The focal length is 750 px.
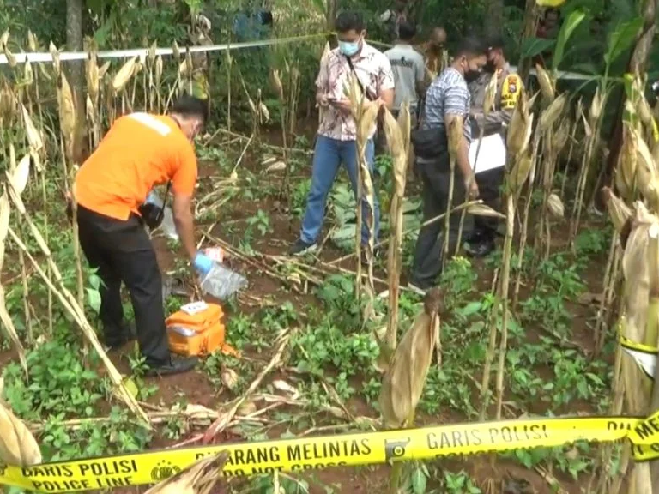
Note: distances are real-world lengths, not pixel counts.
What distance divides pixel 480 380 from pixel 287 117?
14.4 ft

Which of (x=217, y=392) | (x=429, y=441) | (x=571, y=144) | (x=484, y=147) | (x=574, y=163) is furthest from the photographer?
(x=574, y=163)

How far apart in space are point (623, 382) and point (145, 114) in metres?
2.31

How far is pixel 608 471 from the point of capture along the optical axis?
2.00m

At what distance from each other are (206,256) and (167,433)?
2.88 ft

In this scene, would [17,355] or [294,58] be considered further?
[294,58]

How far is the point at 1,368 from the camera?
3.22 metres

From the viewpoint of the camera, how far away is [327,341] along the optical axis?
3507 mm

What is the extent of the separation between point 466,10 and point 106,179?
5904 mm

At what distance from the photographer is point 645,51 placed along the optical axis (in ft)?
14.0

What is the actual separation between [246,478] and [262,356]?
3.14 feet

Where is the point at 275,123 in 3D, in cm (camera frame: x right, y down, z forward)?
(-55, -126, 763)

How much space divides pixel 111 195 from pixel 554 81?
2.53m

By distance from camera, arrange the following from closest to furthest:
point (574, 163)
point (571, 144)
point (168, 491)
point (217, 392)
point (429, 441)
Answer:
point (168, 491) < point (429, 441) < point (217, 392) < point (571, 144) < point (574, 163)

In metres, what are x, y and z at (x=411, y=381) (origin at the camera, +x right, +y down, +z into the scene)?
(0.15, 0.25, 1.41)

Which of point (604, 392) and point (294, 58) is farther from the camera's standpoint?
point (294, 58)

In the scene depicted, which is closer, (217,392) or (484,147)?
(217,392)

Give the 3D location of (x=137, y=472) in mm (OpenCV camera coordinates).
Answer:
(-400, 472, 1551)

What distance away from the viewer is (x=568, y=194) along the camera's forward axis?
6.08 metres

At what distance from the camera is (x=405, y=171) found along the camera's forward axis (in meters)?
3.17

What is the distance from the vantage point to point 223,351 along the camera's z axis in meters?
3.47

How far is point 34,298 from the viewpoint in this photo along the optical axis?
3.76 meters

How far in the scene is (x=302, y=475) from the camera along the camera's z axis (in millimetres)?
2642
